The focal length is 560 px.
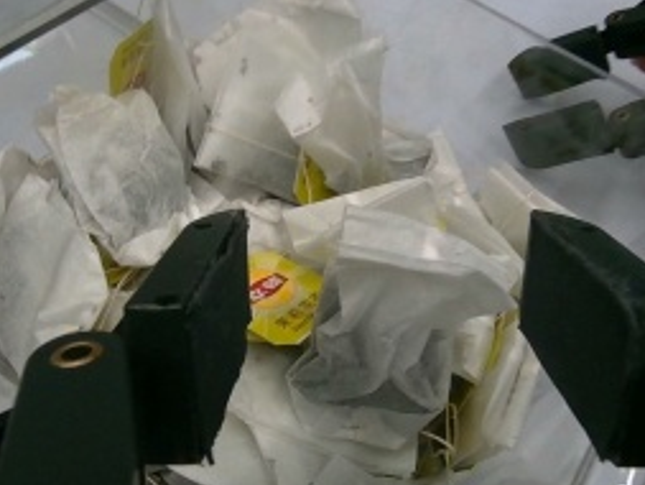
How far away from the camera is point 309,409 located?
5.12 inches

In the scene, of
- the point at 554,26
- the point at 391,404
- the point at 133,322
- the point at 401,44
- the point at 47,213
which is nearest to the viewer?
the point at 133,322

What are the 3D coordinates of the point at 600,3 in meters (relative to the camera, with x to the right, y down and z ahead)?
(0.165, -0.141, 0.317)

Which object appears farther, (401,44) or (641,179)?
(401,44)

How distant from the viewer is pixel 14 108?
0.815ft

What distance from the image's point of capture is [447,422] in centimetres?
14.0

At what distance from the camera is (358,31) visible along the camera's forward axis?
174mm

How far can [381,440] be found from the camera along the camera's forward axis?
12.9 cm

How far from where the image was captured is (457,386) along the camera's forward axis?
0.488 feet

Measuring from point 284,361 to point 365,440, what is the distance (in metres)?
0.027

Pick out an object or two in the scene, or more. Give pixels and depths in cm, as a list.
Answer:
- crumpled tea bag [406,284]: 11.4 cm
- yellow tag [286,297]: 14.3 cm

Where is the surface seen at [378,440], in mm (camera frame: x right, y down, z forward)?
(13, 45, 128)

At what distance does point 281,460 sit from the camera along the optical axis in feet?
0.411

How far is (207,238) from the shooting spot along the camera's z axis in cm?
9.0

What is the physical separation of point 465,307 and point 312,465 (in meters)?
0.050

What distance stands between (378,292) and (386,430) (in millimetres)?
36

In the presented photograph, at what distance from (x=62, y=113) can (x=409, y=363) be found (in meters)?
0.113

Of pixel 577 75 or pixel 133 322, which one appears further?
pixel 577 75
